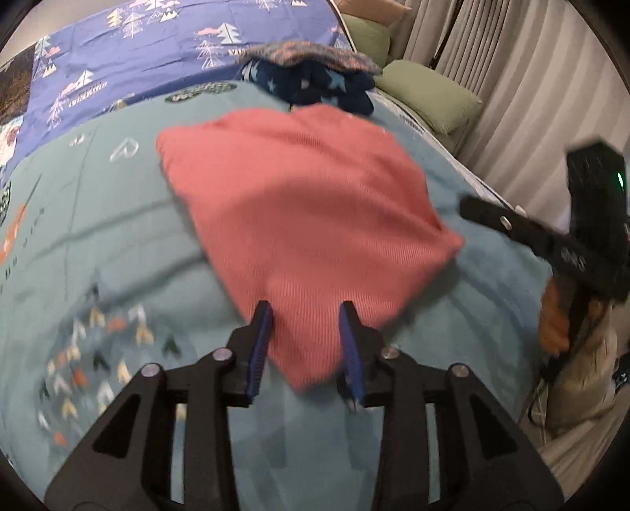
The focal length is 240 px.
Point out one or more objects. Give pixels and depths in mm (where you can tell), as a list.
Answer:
- purple tree-print sheet (138, 51)
- small salmon-pink knit garment (307, 220): 149 mm
- teal bedspread (118, 244): 156 mm

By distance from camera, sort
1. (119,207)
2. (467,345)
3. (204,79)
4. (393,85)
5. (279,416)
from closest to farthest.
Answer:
(279,416), (467,345), (119,207), (204,79), (393,85)

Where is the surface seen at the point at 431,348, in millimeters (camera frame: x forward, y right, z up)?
(149, 92, -73)

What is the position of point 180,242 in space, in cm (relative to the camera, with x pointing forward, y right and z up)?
(16.9, -9.5, 0.4)

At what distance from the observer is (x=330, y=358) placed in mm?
118

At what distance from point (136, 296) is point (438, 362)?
0.718 ft

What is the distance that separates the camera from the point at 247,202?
14.6 centimetres

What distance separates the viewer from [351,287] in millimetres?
141

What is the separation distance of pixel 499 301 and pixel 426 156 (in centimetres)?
31.1

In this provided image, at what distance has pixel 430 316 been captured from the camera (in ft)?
0.544

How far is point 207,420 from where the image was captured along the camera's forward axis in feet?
0.155

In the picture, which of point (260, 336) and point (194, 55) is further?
point (194, 55)

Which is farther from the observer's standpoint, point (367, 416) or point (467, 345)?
point (467, 345)

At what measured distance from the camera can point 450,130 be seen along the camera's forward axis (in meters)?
0.790

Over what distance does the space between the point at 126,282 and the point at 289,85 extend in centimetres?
35.8

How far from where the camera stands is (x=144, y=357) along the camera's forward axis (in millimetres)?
115

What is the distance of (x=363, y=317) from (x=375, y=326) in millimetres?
11

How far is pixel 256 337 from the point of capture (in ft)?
0.290
